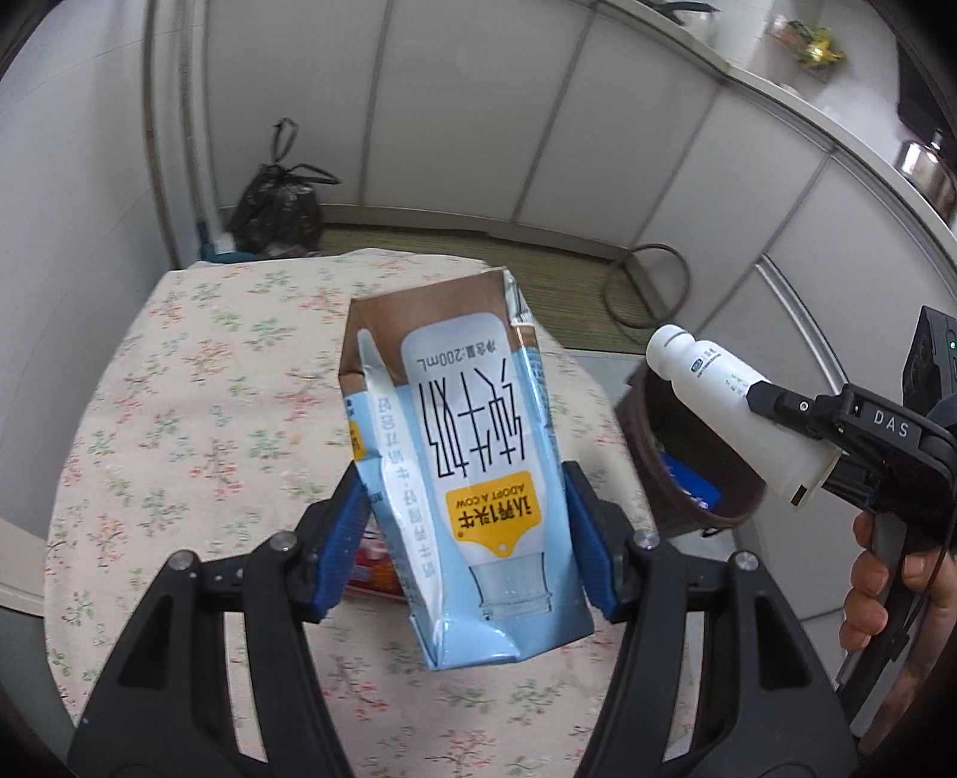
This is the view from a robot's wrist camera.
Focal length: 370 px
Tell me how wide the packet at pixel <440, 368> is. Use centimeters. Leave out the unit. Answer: 5.1
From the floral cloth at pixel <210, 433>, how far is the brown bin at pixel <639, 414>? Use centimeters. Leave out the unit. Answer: 43.5
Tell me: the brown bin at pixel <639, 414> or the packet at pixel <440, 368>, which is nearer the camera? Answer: packet
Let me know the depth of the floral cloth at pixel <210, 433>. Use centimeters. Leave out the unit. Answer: 27.8
